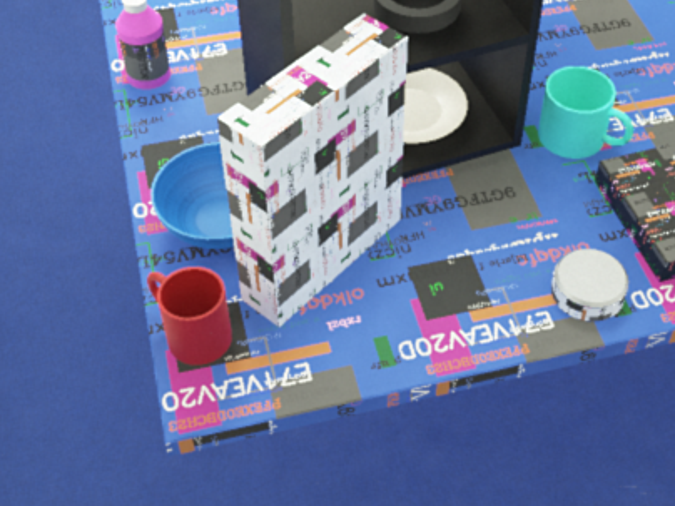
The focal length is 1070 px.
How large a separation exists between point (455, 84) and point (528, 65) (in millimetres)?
162

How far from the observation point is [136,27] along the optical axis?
1.406 meters

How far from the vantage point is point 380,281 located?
4.138ft

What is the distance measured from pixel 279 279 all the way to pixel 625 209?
1.438ft

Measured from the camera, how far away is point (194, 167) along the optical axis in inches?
52.69

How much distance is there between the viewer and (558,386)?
195.5 centimetres

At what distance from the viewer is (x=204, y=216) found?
132.5 centimetres

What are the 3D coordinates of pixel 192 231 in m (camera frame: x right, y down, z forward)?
(-0.174, -0.027, 1.308)

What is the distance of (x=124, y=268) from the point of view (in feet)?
7.053

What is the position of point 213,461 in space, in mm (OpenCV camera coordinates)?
(-213, 358, 1875)

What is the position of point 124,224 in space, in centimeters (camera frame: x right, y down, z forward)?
(-43.5, -5.9, 222.2)

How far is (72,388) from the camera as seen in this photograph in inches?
77.77

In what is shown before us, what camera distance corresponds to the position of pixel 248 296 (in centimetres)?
123.0

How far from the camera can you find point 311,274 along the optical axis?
3.987 ft

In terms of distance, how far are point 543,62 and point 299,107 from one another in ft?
1.939
